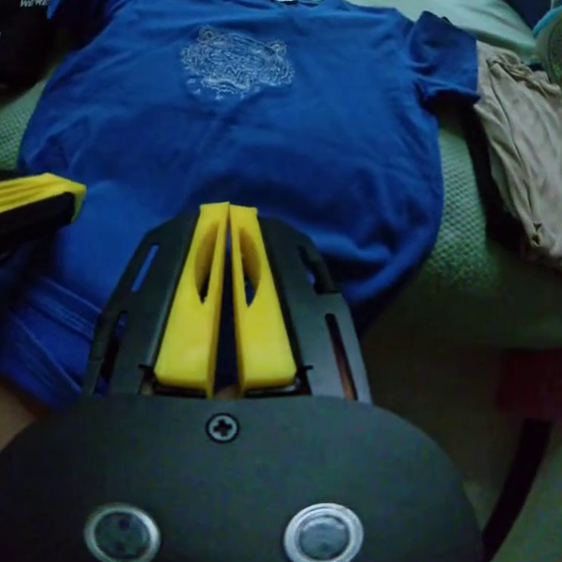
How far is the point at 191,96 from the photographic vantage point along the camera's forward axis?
244 millimetres

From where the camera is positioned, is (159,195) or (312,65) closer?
(159,195)

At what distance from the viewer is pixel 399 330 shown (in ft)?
1.046

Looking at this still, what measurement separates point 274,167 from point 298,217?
52 mm

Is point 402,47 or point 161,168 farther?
point 402,47

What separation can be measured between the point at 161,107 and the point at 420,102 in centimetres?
33.1

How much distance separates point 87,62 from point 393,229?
0.431 meters

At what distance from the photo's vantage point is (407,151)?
0.277m

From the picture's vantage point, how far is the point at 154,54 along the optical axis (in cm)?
24.6

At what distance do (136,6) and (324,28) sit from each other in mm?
302

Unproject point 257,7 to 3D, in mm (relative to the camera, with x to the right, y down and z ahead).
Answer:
(-18, -418, 293)

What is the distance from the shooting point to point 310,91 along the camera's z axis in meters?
0.275

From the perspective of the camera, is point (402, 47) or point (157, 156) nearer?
point (157, 156)

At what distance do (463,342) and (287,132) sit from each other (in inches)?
13.57

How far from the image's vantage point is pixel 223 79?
0.256 metres

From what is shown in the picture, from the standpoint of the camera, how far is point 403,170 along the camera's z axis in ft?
0.889

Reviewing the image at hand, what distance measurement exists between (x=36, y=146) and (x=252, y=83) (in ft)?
0.908

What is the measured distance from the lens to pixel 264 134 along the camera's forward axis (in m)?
0.249

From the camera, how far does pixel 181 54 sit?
0.254 metres

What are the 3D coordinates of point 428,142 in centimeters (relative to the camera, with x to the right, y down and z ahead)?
(18.3, -15.1, 28.3)

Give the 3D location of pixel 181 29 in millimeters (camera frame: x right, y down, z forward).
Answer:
(-126, -340, 258)
